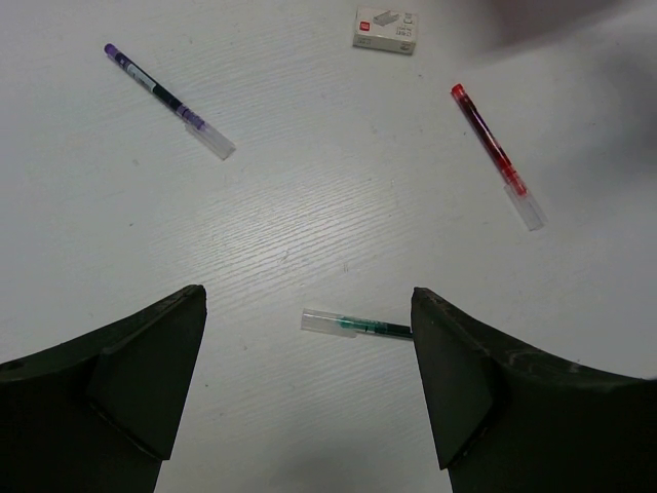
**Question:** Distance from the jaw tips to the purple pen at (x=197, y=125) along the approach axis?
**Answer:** The approach-axis offset between the TCP and the purple pen at (x=197, y=125) is 21.0 centimetres.

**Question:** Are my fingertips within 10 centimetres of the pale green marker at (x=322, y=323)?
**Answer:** no

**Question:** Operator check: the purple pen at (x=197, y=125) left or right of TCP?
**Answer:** The purple pen at (x=197, y=125) lies to the gripper's left.

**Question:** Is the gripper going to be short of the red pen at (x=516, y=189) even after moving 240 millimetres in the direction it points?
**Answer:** no

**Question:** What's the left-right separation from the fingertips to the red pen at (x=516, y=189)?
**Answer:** Measured left/right from the fingertips, the red pen at (x=516, y=189) sits 17.2 centimetres to the right.

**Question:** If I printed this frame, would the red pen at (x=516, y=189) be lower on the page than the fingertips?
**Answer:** No.

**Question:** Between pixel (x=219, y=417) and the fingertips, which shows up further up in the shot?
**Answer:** In the shot, the fingertips appear further up.

